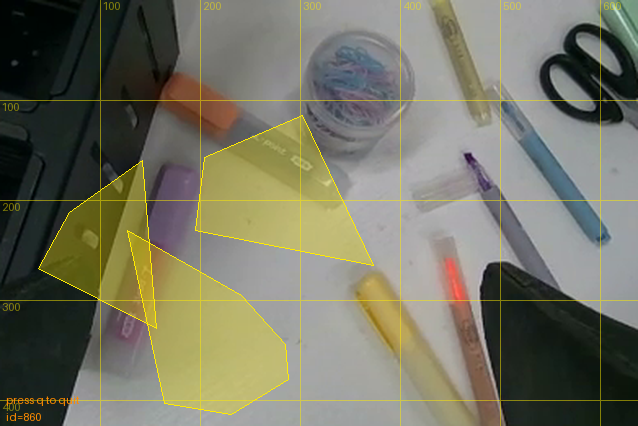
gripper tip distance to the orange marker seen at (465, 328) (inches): 9.4
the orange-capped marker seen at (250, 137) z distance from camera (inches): 14.3
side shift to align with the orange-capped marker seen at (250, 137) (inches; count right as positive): -1.1
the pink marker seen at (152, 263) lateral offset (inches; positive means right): -3.1
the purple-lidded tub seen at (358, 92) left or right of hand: right
